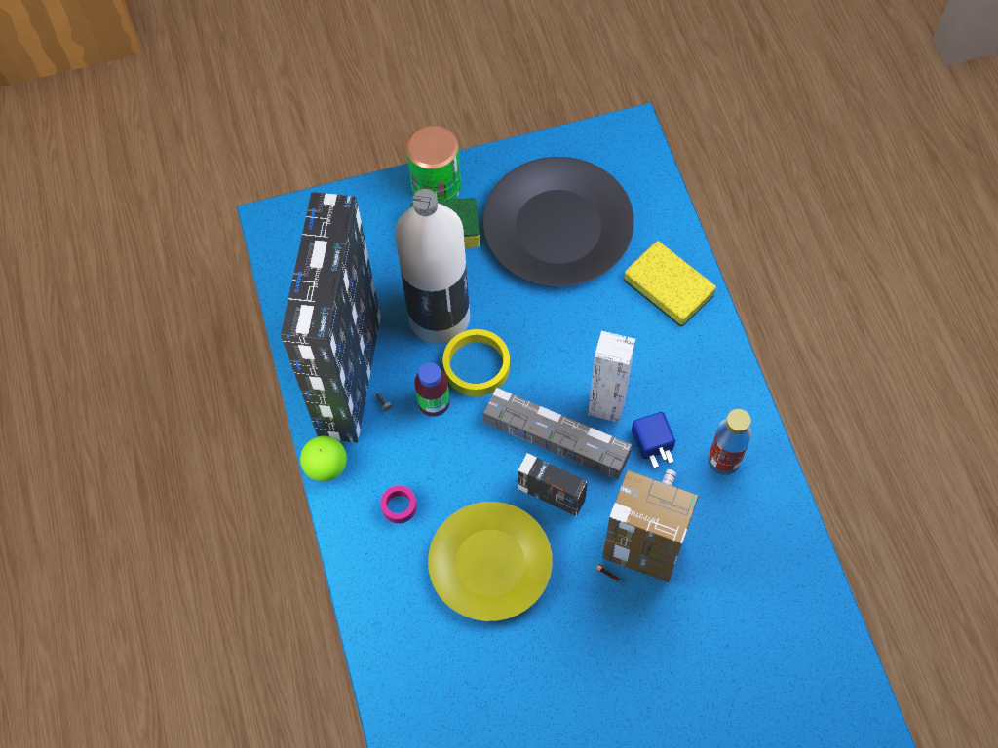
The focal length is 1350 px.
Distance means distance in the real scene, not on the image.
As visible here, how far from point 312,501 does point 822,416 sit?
1185 mm

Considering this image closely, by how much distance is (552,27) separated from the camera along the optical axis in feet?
9.926

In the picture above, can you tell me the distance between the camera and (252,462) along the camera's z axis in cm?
259.7

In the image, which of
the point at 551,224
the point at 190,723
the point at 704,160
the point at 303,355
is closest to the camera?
the point at 303,355

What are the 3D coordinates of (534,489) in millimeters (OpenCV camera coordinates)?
(47, 153, 1796)

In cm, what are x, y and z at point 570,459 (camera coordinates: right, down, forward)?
(9.7, 11.6, 184.1)

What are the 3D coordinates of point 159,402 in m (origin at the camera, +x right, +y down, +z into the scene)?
(-0.666, 0.056, 2.653)

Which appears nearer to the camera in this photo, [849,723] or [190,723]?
[849,723]

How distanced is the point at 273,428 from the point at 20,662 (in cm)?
62.3

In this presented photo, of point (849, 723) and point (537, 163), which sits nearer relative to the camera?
point (849, 723)

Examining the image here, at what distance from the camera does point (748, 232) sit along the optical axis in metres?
2.793

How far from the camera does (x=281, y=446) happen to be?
2610mm

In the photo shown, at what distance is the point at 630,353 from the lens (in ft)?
5.583

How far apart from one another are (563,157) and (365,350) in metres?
0.442

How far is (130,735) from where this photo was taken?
7.816 feet

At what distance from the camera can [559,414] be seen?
183.4 cm

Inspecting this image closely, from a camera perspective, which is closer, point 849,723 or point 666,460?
point 849,723

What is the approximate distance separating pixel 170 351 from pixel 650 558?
52.52 inches

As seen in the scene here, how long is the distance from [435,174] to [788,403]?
1.013m

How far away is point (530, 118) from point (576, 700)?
1.553 meters

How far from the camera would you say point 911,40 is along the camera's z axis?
2.993 m

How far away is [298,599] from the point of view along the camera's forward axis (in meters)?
2.481

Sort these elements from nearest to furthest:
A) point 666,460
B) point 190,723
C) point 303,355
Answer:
point 303,355, point 666,460, point 190,723
